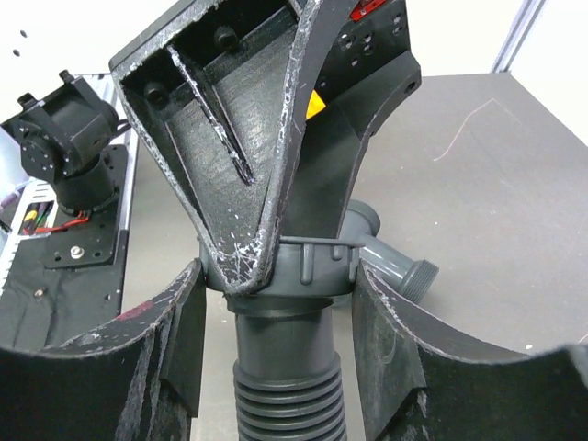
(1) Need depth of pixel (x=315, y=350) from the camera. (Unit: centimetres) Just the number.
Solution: 13.5
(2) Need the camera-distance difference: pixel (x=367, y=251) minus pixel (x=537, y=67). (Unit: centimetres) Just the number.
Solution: -31.0
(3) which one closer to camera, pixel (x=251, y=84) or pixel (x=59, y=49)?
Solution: pixel (x=251, y=84)
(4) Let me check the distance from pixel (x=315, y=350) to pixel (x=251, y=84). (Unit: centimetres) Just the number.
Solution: 9.8
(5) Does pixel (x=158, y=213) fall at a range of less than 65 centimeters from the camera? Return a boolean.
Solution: True
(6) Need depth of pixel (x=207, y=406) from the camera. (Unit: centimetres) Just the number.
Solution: 31.3
